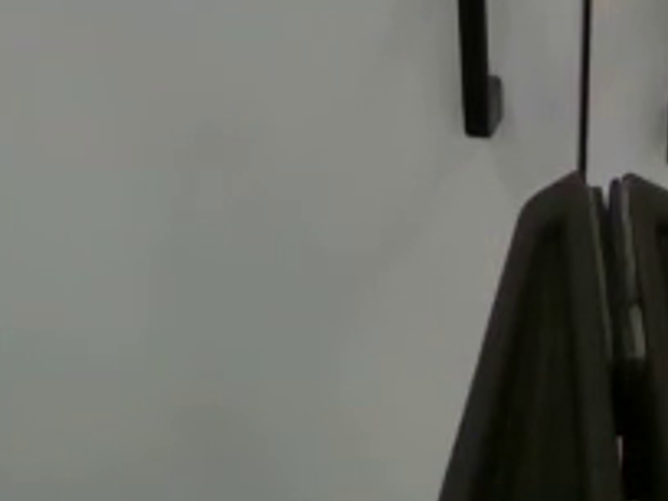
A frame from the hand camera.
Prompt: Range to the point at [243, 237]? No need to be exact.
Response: 504 mm

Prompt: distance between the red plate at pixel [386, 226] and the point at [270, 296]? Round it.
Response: red plate not visible

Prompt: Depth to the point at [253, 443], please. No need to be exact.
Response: 578 mm

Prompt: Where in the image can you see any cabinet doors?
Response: [145, 139]

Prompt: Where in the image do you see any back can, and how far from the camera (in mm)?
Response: back can not found

